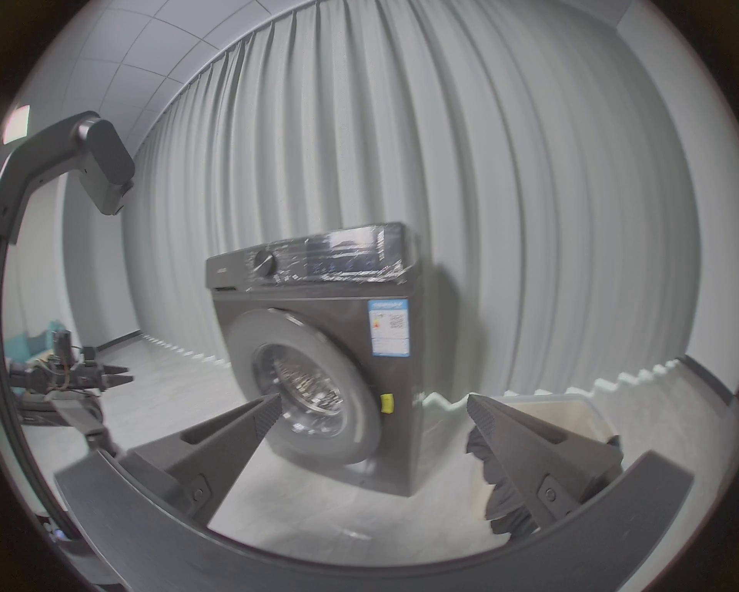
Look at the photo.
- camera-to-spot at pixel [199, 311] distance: 1.398 meters
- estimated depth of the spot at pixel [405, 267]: 0.320 meters
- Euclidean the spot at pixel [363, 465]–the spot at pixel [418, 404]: 0.290 meters
